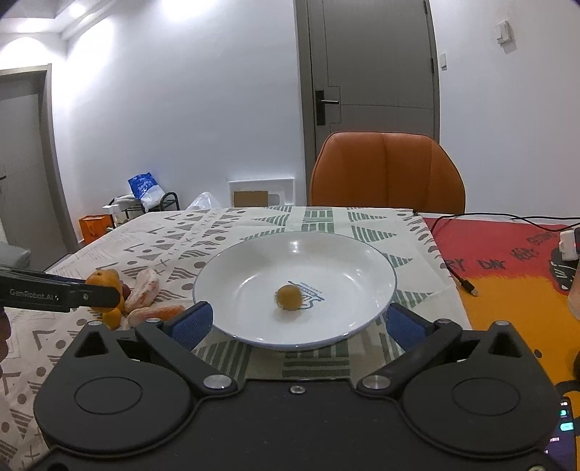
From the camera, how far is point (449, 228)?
1.501ft

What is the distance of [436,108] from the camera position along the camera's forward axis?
143.0 centimetres

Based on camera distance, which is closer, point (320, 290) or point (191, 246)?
point (320, 290)

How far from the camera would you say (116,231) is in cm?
53.7

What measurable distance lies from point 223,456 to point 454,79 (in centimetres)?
168.3

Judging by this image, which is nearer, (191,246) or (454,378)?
(454,378)

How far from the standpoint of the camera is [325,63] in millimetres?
1435

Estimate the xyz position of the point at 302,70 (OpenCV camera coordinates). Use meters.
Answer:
(0.030, -1.062, 1.473)

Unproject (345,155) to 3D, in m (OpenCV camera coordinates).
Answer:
(0.138, -0.245, 0.759)

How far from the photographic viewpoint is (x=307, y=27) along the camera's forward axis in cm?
134.0

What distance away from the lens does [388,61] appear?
4.476ft

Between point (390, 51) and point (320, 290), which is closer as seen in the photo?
point (320, 290)

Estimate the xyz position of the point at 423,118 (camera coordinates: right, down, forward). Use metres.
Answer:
(0.800, -0.772, 1.474)

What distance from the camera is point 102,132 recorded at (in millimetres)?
1807

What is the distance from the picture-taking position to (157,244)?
445mm

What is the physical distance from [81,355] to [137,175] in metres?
2.144

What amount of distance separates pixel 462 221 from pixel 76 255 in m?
0.808

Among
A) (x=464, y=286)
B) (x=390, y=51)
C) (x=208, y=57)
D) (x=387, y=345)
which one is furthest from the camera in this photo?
(x=208, y=57)

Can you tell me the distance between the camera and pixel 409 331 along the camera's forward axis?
0.104 metres

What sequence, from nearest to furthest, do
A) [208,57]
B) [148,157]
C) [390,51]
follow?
1. [390,51]
2. [208,57]
3. [148,157]

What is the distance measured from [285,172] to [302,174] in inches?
4.53

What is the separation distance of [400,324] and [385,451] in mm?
83

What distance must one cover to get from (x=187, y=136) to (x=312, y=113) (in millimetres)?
909
